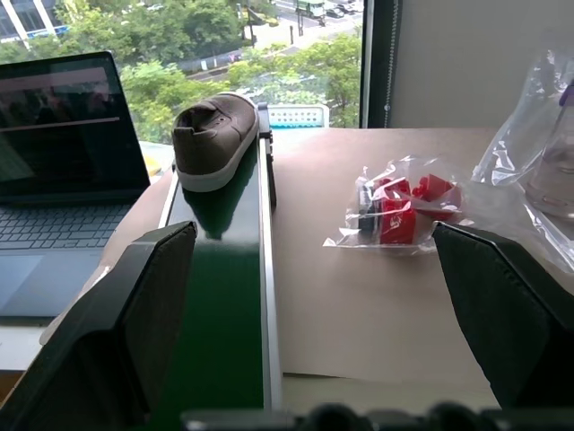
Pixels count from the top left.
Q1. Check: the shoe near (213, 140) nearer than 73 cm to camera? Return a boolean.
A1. true

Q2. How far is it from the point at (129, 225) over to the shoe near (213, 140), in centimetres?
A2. 15.6

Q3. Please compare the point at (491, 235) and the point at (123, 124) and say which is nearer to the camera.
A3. point at (491, 235)

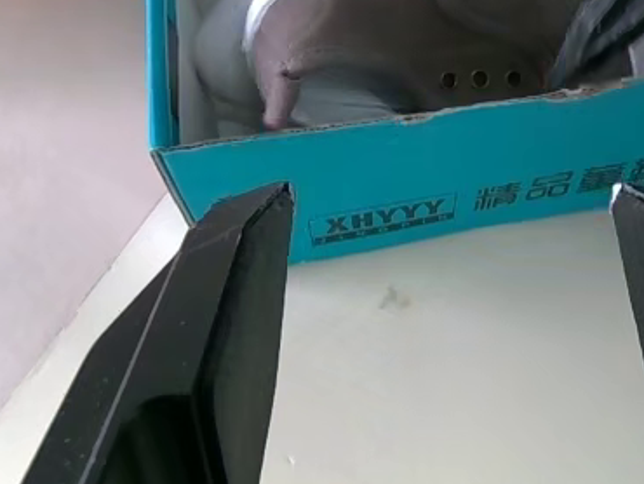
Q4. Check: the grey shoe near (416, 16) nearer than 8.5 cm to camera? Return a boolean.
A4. false

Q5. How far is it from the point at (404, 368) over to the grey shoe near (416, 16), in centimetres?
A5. 11.7

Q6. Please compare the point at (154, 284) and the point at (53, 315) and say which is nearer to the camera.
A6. point at (154, 284)

